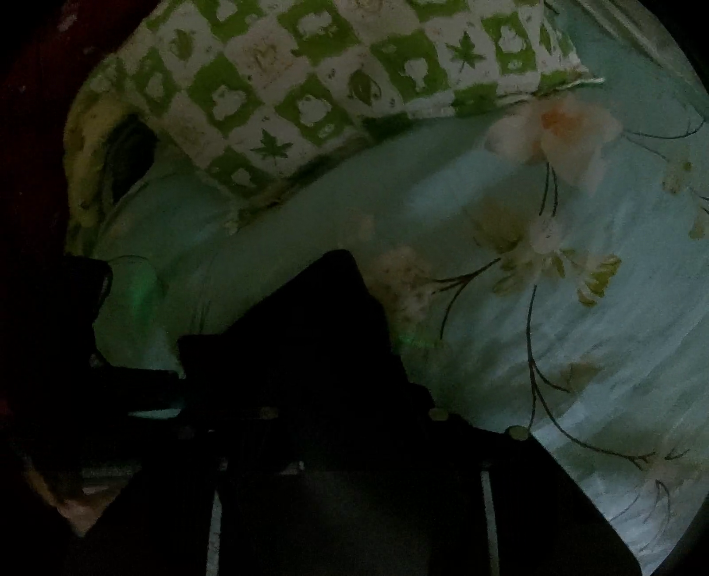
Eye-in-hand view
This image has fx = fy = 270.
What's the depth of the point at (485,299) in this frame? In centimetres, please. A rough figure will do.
Approximately 11 cm
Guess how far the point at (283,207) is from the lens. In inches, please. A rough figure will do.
Approximately 7 in
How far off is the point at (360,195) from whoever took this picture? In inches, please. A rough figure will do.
Approximately 6 in
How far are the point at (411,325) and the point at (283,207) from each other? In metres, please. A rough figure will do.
Approximately 0.12 m
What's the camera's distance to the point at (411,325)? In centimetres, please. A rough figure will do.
Approximately 12 cm
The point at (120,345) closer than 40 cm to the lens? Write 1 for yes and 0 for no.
1
